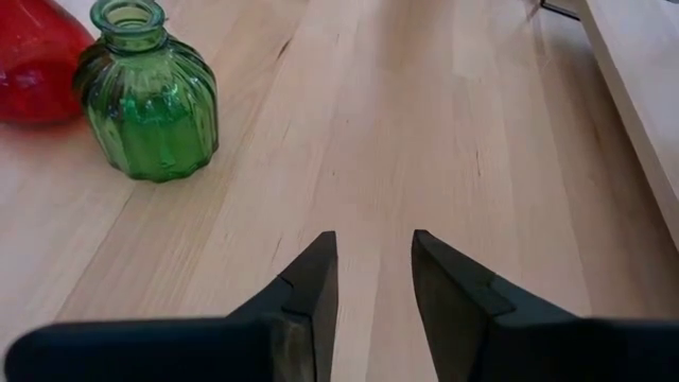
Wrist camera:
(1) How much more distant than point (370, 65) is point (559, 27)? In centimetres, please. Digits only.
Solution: 12.1
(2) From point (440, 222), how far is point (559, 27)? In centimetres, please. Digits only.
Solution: 34.5
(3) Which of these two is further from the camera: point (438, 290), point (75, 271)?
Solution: point (75, 271)
